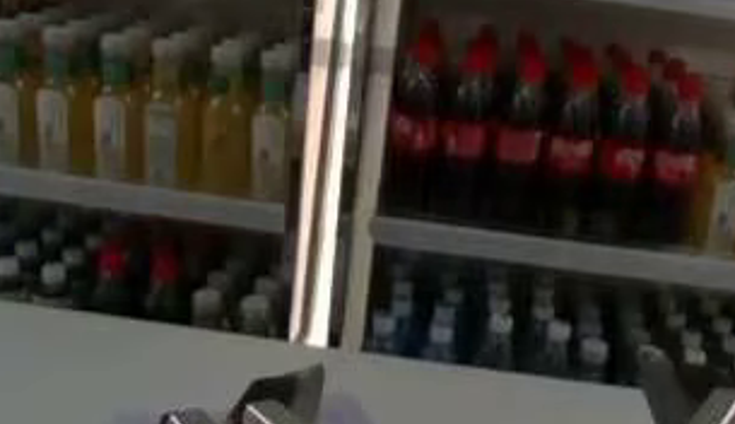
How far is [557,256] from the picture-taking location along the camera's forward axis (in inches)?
40.77

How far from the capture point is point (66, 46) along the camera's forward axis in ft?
3.60

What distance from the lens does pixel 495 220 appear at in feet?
3.52

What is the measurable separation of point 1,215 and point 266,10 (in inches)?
21.40

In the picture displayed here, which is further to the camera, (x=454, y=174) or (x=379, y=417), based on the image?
(x=454, y=174)

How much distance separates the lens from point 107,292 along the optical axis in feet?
3.80

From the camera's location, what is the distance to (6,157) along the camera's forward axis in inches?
44.71

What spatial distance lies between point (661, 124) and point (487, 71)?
23.7 cm

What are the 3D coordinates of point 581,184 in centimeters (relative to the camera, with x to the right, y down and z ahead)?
(28.7, -3.7, 103.8)

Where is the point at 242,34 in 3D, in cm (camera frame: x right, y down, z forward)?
(-17.6, -25.5, 118.2)

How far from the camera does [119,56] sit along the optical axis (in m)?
1.09

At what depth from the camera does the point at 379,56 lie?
996 millimetres

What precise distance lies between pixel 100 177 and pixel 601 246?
67.6cm

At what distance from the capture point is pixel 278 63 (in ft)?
3.48

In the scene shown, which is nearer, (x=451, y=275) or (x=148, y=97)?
(x=148, y=97)

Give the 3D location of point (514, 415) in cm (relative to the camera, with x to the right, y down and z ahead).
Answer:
(9.4, 12.9, 50.0)

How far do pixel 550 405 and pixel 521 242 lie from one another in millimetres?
535

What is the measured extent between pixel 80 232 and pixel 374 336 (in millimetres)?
525

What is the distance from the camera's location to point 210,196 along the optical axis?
3.551ft

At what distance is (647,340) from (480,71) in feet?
1.50

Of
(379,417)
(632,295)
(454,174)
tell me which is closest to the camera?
(379,417)

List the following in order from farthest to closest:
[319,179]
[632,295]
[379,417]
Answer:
1. [632,295]
2. [319,179]
3. [379,417]

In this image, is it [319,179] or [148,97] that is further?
[148,97]
